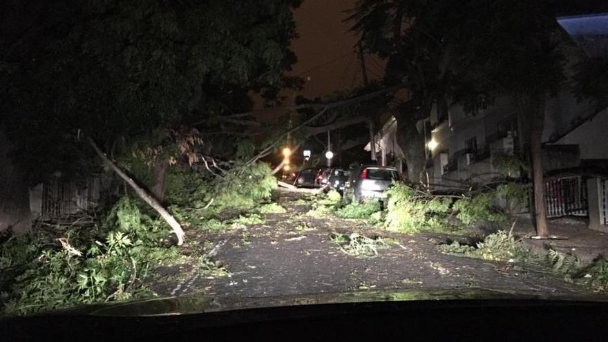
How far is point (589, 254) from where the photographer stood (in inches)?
390

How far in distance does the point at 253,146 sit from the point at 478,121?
10910mm

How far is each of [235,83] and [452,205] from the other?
6.59m

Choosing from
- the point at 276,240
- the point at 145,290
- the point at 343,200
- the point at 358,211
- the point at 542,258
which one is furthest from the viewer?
the point at 343,200

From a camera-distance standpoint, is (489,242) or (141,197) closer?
(489,242)

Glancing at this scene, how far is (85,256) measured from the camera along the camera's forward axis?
914 centimetres

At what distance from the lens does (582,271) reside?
28.9ft

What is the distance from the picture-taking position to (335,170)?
27016 millimetres

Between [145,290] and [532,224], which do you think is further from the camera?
[532,224]

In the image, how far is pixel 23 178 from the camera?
1099 cm

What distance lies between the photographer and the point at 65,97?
9.75 m

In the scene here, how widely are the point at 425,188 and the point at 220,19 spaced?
295 inches

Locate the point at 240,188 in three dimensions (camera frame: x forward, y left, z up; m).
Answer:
(17.64, 2.14, -0.58)

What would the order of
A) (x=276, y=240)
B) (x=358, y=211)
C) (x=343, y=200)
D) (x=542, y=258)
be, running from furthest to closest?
(x=343, y=200) → (x=358, y=211) → (x=276, y=240) → (x=542, y=258)

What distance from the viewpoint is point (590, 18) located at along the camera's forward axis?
16.1 meters

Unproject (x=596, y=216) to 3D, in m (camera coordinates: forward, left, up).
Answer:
(12.12, -6.79, -1.06)

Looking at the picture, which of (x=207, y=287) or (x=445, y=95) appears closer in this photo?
(x=207, y=287)

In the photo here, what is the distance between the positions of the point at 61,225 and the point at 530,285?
10.2 m

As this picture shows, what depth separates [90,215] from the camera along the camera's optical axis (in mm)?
13539

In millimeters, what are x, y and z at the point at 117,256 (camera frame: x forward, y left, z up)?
(9078, 3238, -1490)

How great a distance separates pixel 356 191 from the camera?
61.7ft

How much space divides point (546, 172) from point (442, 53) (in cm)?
677

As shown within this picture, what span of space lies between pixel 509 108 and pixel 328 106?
714 centimetres
